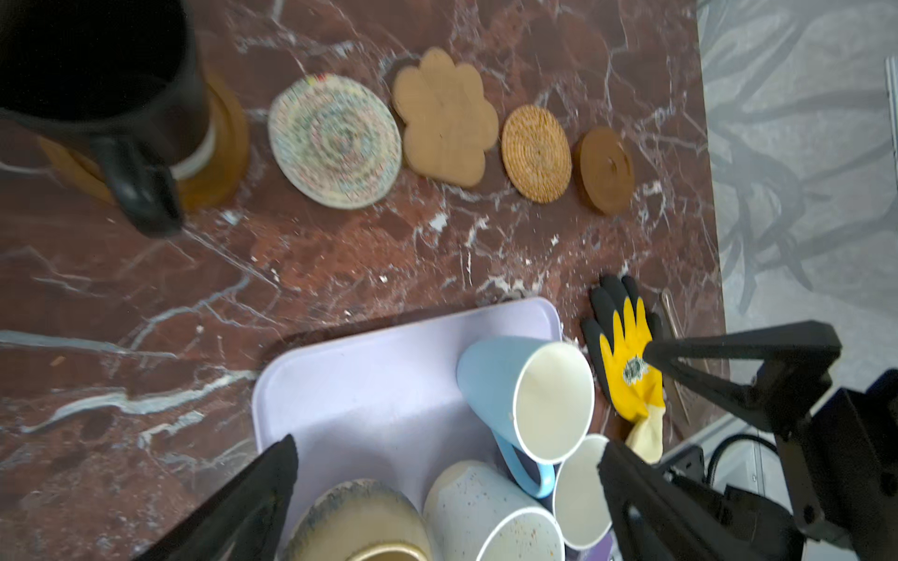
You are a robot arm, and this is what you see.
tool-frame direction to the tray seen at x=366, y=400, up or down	down
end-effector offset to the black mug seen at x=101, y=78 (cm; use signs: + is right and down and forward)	[-21.0, -10.4, +16.6]
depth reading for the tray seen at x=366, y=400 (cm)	27.4
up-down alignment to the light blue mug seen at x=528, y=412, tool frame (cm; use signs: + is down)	+13.6
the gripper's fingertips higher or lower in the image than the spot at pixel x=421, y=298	lower
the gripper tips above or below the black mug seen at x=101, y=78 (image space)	below
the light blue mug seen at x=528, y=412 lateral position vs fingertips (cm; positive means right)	+7.4
